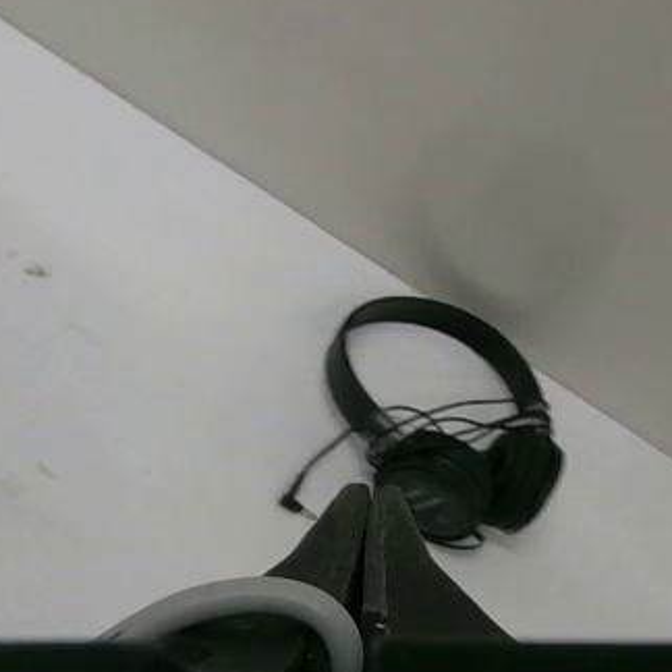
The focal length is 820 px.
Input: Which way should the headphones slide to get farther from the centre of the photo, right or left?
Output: right
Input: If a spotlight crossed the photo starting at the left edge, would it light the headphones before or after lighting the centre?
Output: after
